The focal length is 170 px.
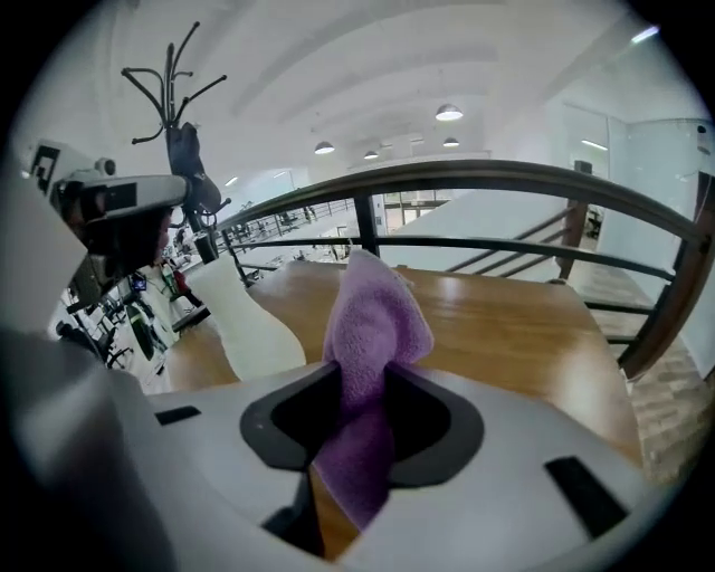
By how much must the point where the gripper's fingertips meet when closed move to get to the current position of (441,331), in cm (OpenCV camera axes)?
(14.8, 3.5, 16.6)

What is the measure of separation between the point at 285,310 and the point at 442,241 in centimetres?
50.6

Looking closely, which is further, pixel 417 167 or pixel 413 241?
pixel 413 241

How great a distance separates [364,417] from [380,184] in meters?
0.547

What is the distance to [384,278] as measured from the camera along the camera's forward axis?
0.370 feet

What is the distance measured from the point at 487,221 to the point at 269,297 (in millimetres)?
1970

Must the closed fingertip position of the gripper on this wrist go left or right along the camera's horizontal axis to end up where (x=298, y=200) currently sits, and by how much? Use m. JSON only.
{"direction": "left", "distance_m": 0.258}

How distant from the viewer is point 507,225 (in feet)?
4.470

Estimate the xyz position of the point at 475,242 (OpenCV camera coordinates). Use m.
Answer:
(0.346, -0.116, 0.449)

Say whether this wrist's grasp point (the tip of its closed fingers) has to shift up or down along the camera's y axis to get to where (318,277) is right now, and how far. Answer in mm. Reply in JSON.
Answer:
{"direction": "up", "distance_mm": 64}

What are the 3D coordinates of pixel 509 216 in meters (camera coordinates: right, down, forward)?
(1.517, -0.663, 1.324)

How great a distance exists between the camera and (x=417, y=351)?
4.32 inches

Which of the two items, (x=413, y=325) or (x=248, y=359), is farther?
(x=248, y=359)

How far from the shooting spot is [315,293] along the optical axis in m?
0.462

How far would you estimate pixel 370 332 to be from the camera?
0.338ft

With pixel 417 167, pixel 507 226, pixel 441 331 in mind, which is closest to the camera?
pixel 441 331

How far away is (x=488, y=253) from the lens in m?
1.531

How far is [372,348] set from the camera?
100 millimetres

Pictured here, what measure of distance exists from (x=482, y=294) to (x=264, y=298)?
0.595 m

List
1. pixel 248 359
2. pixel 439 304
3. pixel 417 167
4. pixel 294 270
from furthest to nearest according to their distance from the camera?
pixel 294 270
pixel 417 167
pixel 439 304
pixel 248 359

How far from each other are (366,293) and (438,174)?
1.478 feet

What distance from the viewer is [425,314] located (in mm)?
315

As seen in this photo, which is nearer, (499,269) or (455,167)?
(455,167)

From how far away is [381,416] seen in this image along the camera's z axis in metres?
0.094

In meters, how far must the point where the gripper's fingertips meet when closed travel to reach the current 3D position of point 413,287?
0.324

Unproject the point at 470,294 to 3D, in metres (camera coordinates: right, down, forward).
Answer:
(0.244, 0.030, 0.337)
